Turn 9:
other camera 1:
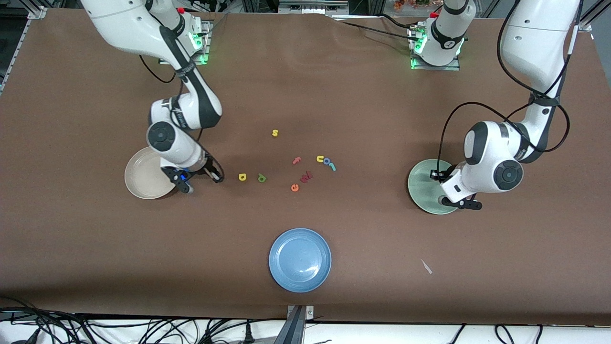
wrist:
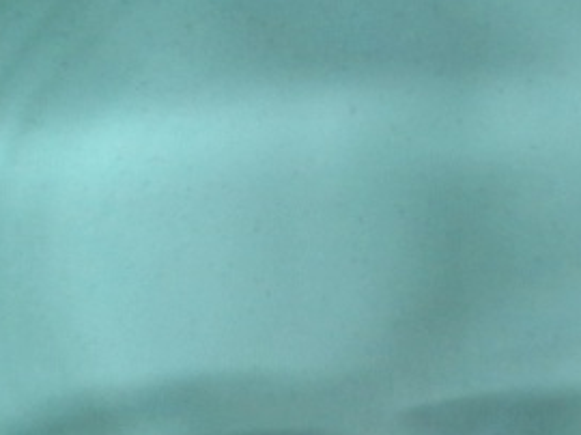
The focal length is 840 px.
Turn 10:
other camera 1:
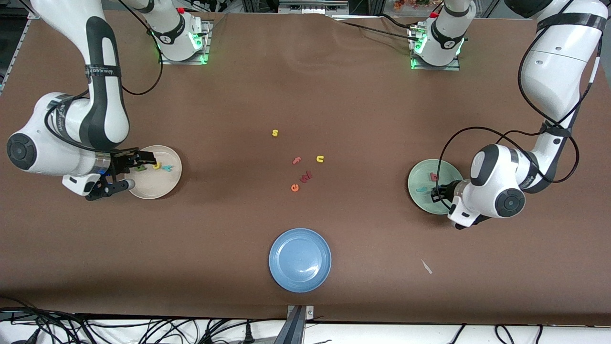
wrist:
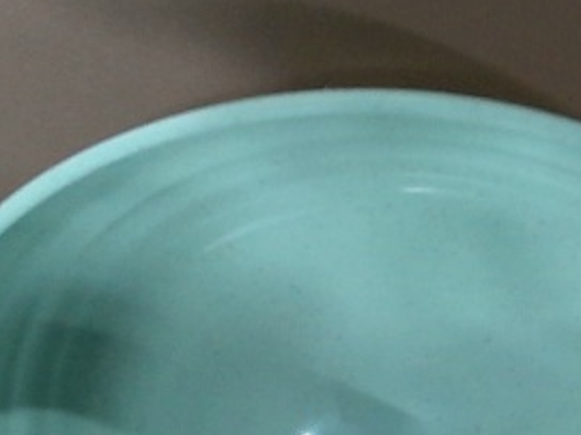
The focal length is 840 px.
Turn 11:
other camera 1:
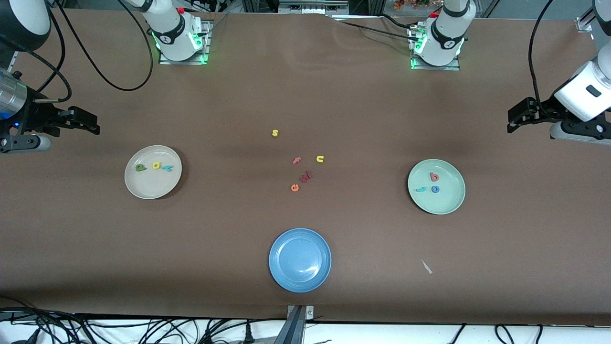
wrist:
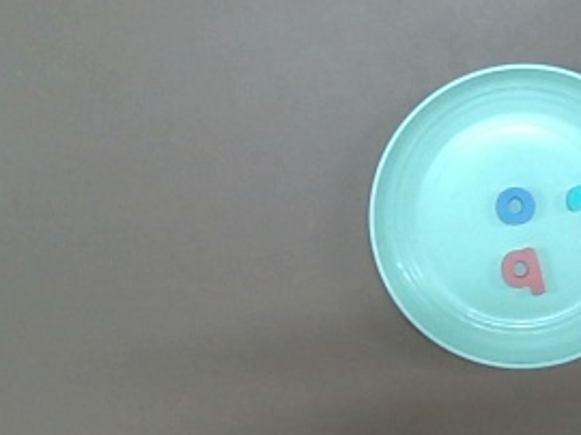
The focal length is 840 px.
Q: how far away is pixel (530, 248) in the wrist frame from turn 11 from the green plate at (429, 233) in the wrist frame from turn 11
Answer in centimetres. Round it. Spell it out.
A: seven centimetres
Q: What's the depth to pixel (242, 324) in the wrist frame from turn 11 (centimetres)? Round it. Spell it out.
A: fifty-eight centimetres
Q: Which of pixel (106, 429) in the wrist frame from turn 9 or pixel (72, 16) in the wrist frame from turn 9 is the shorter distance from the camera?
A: pixel (72, 16) in the wrist frame from turn 9
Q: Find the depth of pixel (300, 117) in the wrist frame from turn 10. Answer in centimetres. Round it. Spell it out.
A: eleven centimetres
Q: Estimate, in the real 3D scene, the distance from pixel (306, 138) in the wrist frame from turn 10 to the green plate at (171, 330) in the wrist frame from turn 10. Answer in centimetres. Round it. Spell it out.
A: five centimetres
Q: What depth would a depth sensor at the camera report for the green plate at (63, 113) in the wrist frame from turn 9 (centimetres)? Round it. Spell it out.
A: fifteen centimetres
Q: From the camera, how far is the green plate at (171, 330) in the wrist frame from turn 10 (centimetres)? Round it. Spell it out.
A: sixteen centimetres
